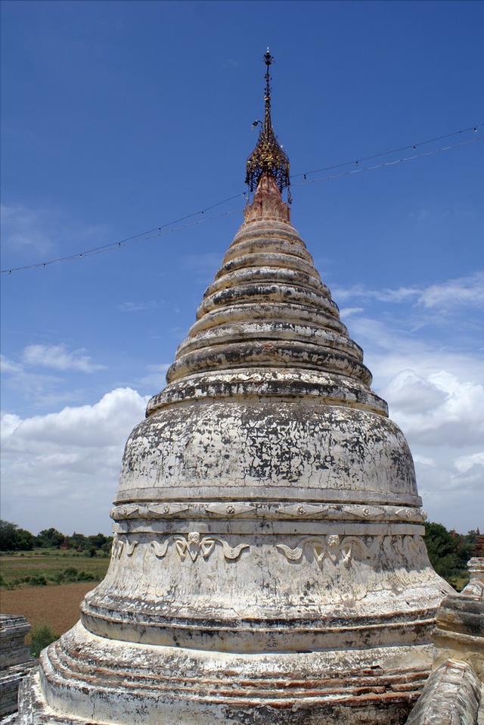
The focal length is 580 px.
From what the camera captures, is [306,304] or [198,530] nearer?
[198,530]

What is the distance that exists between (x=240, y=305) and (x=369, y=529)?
4190 millimetres

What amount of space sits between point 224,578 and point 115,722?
1.83 metres

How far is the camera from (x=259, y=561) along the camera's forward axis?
6828mm

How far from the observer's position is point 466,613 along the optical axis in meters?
5.48

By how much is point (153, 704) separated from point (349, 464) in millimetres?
3516

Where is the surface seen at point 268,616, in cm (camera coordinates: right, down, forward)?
(29, 279, 641)

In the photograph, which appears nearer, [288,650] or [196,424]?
[288,650]

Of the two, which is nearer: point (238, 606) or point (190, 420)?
point (238, 606)

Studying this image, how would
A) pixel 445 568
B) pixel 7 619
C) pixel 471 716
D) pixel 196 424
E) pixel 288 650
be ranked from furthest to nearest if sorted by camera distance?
pixel 445 568 → pixel 7 619 → pixel 196 424 → pixel 288 650 → pixel 471 716

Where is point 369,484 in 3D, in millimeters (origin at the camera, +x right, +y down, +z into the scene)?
(1653, 1584, 7570)

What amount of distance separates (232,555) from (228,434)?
1.49 metres

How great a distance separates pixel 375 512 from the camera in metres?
7.30

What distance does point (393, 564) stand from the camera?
7406mm

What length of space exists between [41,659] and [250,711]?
3.58 meters

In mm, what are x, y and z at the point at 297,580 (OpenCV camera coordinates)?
(644, 2520, 6766)

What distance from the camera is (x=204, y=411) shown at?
7934 mm

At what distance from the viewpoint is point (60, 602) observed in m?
39.7

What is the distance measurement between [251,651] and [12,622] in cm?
831

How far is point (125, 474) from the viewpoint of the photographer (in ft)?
27.7

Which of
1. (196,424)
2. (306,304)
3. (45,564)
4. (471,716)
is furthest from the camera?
(45,564)

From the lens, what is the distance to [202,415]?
309 inches

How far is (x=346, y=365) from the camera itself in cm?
916
